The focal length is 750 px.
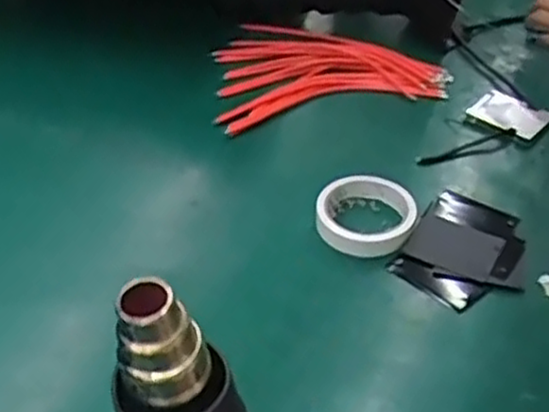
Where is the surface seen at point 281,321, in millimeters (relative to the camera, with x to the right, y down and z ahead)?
(6, 98, 625)

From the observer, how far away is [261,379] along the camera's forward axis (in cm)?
57.7

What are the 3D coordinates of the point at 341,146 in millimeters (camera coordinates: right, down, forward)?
(69, -61, 778)

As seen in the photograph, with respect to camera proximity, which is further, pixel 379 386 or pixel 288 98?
pixel 288 98

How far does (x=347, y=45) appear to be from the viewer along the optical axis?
0.872m

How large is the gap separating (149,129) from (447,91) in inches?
12.99

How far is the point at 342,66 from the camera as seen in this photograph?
0.848 m

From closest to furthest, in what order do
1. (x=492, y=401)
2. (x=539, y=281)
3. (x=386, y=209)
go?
(x=492, y=401)
(x=539, y=281)
(x=386, y=209)

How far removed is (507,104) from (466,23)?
6.27 inches

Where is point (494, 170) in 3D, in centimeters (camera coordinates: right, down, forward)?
(21.7, -3.4, 74.1)

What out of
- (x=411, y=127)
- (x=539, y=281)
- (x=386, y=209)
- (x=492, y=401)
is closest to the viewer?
(x=492, y=401)

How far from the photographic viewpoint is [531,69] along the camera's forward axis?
84.0cm

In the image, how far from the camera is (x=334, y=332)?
61.5 centimetres

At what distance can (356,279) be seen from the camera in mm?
656

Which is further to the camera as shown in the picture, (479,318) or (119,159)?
(119,159)

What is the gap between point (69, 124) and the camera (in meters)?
0.812

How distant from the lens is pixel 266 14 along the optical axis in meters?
0.941

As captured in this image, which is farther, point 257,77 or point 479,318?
point 257,77

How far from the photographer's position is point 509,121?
78.5cm

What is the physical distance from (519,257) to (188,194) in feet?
1.058

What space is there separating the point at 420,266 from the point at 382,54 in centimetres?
30.3

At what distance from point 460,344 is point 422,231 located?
0.388 ft

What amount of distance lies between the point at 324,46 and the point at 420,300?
1.162ft
